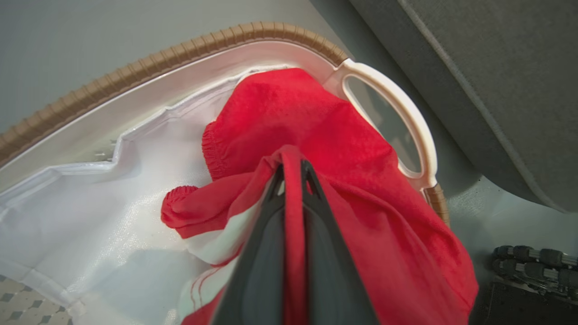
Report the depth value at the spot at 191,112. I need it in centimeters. approximately 18.2cm
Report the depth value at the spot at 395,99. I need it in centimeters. approximately 14.7cm
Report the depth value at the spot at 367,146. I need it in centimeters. approximately 15.8cm
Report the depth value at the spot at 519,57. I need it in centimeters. approximately 19.3cm
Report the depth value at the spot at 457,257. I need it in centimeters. approximately 12.9cm
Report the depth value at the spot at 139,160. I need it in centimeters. approximately 17.5cm
